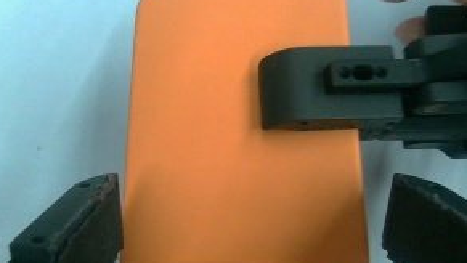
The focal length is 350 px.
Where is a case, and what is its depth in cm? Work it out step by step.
Position in the image: (244, 178)
Edge pixels: (125, 171), (361, 171)
Size in pixels = 361 - 125 = 236 px
True size ≈ 5.8 cm
Depth = focal length * true size / size in pixels = 350 * 5.8 / 236 = 8.6 cm
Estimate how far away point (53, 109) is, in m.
0.18
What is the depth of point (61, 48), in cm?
18.8
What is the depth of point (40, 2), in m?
0.19
